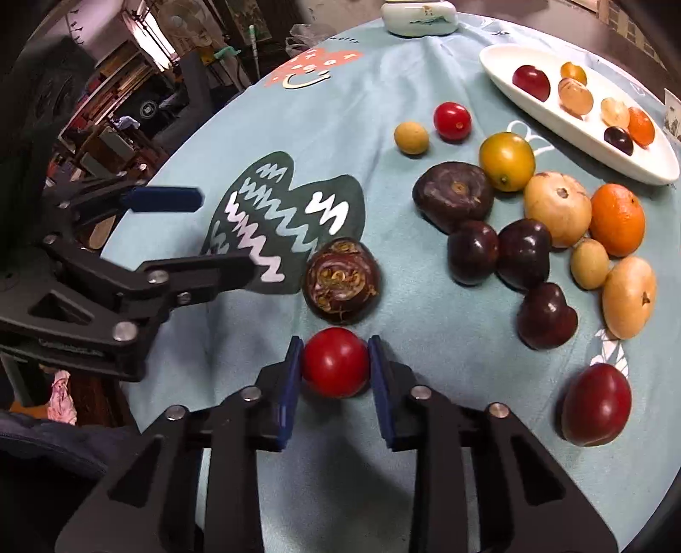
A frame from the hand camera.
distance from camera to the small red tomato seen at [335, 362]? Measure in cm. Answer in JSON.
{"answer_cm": 10.2}
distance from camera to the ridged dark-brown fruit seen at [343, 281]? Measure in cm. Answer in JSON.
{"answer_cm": 12.1}
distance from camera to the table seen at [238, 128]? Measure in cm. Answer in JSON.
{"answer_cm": 25.8}
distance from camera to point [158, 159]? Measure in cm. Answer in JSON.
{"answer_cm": 220.4}
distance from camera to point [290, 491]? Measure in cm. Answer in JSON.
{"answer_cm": 10.0}
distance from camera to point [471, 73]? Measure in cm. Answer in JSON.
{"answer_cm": 19.3}
